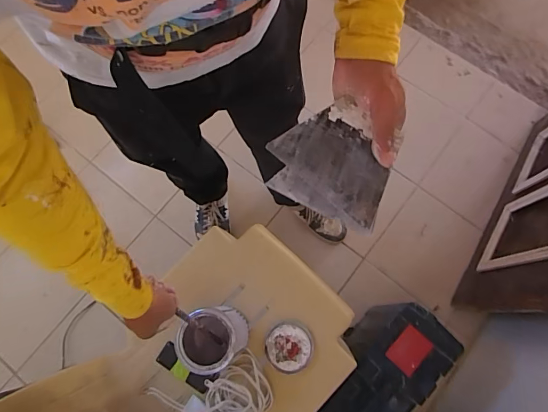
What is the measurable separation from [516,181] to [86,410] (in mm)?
1307

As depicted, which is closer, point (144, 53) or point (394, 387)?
point (144, 53)

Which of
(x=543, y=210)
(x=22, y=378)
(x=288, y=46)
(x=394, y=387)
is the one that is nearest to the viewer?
(x=288, y=46)

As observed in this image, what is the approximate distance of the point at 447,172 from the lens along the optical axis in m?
1.350

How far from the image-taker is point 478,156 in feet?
4.448

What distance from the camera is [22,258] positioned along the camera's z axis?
4.273ft

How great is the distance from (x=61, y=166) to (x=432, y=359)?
78.1 centimetres

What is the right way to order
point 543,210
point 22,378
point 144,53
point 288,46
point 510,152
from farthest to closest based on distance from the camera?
point 510,152 → point 22,378 → point 543,210 → point 288,46 → point 144,53

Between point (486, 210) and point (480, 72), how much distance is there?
21.79 inches

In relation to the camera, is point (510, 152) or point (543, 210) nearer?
point (543, 210)

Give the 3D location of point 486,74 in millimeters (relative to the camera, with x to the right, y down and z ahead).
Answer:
(804, -494, 1490)

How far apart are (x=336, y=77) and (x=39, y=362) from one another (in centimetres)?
128.6

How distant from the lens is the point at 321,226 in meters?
1.256

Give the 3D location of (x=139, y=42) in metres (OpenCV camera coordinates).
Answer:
(-0.116, -0.141, 0.341)

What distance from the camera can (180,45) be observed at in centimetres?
36.8

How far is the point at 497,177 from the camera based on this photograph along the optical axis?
1338mm

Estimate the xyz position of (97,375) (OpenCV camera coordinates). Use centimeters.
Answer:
(-31.9, 30.7, 71.4)

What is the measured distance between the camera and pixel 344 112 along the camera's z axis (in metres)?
0.430

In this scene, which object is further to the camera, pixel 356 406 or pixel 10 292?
pixel 10 292

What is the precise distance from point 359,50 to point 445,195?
41.96 inches

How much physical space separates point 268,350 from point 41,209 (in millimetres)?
547

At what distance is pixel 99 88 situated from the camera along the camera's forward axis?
55.0 cm

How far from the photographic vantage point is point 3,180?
0.317 metres
